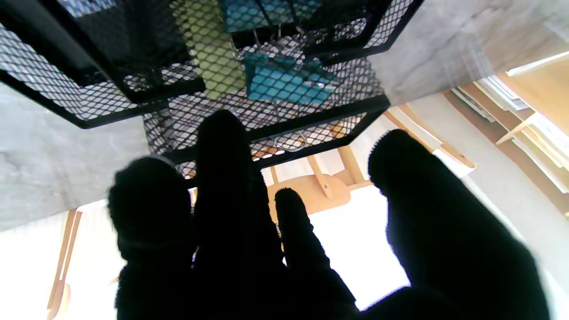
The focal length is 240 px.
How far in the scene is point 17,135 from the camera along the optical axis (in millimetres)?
185

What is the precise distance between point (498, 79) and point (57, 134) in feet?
1.963

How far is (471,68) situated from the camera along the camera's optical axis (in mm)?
347

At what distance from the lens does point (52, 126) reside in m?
0.188

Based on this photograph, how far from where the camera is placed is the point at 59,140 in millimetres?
206

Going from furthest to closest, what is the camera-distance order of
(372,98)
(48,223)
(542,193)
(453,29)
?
1. (48,223)
2. (542,193)
3. (453,29)
4. (372,98)

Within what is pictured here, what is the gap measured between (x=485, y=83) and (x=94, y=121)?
20.79 inches

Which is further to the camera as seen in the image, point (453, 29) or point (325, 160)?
point (325, 160)

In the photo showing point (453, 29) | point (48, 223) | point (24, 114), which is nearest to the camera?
point (24, 114)

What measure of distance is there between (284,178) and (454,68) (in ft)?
0.907

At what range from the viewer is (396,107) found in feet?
1.270

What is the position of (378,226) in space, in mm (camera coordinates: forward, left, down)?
(291, -121, 78)

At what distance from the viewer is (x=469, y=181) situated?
1.034ft

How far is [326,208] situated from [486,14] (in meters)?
0.263

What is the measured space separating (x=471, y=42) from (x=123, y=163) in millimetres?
425

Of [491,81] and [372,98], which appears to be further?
[491,81]

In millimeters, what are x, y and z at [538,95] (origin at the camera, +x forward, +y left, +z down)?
(380, -416, -107)

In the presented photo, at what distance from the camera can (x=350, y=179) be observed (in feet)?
1.070

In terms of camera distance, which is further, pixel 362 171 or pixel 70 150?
pixel 362 171

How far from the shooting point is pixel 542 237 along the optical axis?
0.273 m

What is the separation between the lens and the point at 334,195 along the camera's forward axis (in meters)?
0.314

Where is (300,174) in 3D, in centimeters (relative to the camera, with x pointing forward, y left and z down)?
(34.0, -3.0, 1.7)

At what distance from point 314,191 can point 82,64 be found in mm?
261
